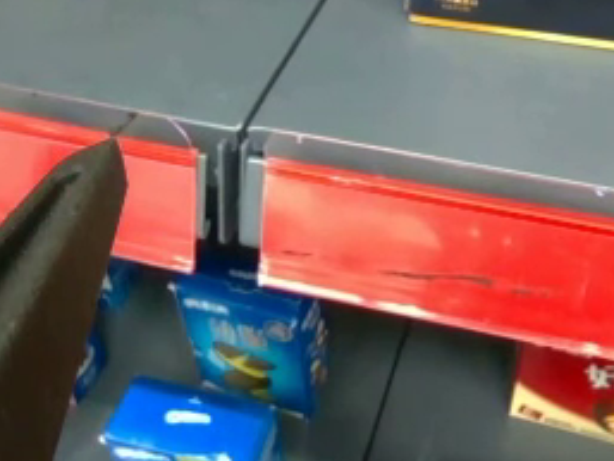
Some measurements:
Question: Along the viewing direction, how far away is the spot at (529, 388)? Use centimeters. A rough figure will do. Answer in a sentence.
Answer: The camera is separated from the spot at (529, 388) by 61 cm.

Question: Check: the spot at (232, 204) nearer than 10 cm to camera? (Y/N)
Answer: N

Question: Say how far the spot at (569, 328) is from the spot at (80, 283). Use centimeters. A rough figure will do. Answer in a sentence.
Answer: The actual distance between the spot at (569, 328) and the spot at (80, 283) is close to 18 cm.

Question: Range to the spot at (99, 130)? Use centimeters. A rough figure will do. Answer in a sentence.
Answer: In this image, the depth of the spot at (99, 130) is roughly 27 cm.

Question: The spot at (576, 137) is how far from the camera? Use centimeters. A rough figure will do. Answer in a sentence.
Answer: The camera sees the spot at (576, 137) at a depth of 24 cm.

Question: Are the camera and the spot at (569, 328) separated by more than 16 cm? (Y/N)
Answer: Y

